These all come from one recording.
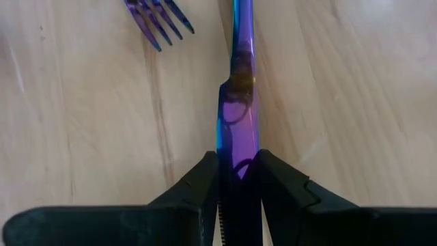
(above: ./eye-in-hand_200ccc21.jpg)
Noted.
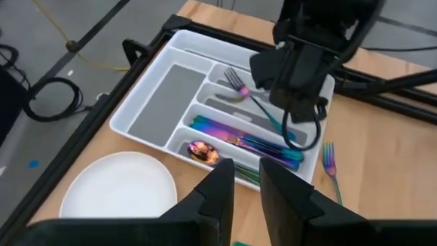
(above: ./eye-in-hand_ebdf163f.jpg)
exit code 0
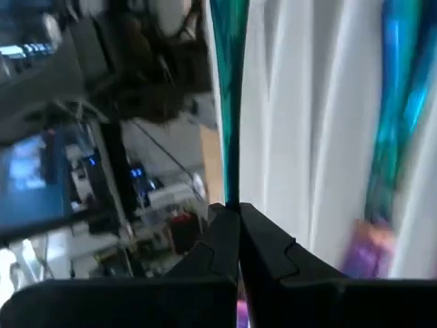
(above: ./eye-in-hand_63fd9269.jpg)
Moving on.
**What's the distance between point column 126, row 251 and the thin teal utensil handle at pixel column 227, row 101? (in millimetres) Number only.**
3895

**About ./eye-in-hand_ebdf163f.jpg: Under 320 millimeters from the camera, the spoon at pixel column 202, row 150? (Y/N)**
N

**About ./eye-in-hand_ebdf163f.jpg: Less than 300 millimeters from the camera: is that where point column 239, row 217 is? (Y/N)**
N

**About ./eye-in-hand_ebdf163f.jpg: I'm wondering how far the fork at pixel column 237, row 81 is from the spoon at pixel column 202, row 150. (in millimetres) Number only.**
200

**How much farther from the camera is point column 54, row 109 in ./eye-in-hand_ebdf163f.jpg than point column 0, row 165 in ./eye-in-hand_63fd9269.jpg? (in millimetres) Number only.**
614

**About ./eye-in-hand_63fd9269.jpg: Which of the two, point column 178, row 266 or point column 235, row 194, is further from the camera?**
point column 235, row 194

